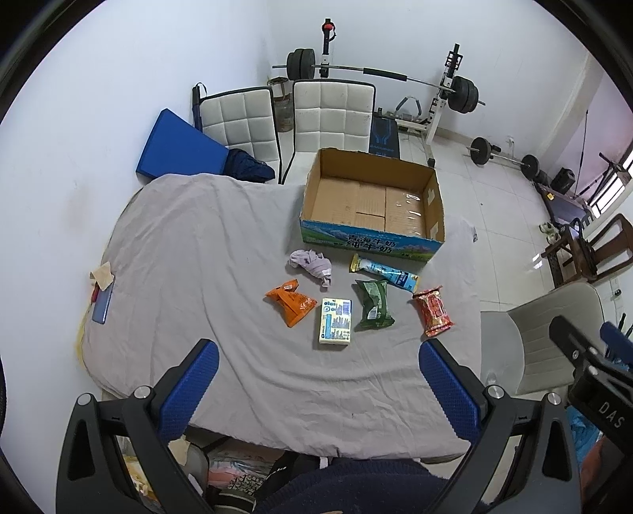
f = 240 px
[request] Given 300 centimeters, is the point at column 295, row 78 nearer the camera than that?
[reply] yes
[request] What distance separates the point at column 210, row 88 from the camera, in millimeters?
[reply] 897 millimeters
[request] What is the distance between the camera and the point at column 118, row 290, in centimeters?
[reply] 50.6 centimeters
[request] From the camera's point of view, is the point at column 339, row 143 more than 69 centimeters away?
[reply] yes
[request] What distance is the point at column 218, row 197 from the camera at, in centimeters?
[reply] 64.7 centimeters
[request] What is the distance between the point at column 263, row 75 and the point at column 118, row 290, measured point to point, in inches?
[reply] 71.1 inches
